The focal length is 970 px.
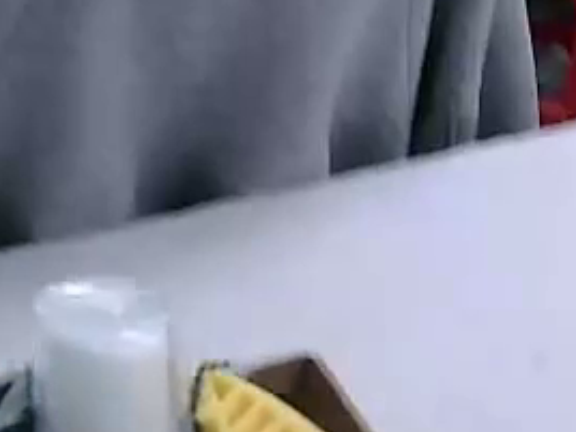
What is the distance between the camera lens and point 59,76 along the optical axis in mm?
500

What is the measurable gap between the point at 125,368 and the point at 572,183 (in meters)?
0.54

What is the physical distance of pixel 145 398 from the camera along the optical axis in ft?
0.39

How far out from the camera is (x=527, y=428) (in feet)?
1.55

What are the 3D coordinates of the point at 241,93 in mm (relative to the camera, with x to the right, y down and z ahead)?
(-27, -72, 574)

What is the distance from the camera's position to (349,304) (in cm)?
52.3

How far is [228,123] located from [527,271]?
0.612 feet

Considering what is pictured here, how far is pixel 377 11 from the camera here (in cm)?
59.5

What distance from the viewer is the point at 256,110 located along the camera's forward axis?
58.3 centimetres

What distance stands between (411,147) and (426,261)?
15.3 cm

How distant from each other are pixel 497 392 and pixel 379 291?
0.08 m

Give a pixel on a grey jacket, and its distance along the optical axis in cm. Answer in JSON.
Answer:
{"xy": [74, 59], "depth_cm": 49.6}

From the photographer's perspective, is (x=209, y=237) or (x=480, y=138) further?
(x=480, y=138)

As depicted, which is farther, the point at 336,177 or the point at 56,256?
the point at 336,177

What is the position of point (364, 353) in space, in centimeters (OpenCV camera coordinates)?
(3.7, 6.8, 49.7)

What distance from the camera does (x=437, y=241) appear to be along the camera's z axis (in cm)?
56.7

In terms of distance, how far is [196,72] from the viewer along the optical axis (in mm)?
552
